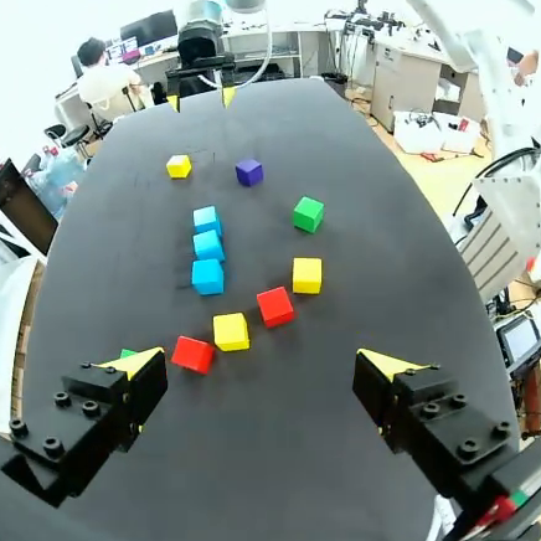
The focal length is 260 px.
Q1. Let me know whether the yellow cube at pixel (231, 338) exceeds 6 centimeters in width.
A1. No

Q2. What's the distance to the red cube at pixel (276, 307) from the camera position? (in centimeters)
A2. Approximately 26 centimeters

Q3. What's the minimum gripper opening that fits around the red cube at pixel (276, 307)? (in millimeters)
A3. Approximately 33 millimeters

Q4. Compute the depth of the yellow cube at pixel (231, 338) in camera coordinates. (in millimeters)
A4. Approximately 246 millimeters

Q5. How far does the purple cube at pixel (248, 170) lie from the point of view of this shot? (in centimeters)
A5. Approximately 38 centimeters

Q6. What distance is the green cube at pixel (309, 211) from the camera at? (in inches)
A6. Approximately 13 inches

